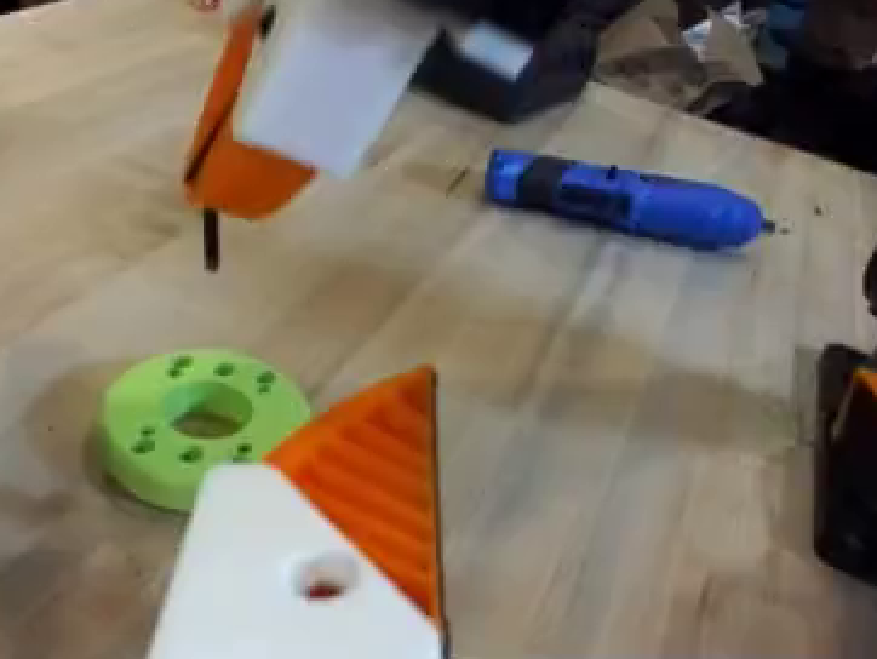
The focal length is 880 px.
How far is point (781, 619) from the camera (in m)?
0.382
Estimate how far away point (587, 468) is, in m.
0.437
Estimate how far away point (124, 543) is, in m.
0.344
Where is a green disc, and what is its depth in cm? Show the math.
Location: (199, 408)
Opposite edges: (109, 474), (266, 363)
Size in pixels = √((266 - 109)² + (474 - 363)²) = 192 px
Real size ≈ 8.8 cm
Distance = focal length × real size / size in pixels = 880 × 8.8 / 192 = 40.3 cm
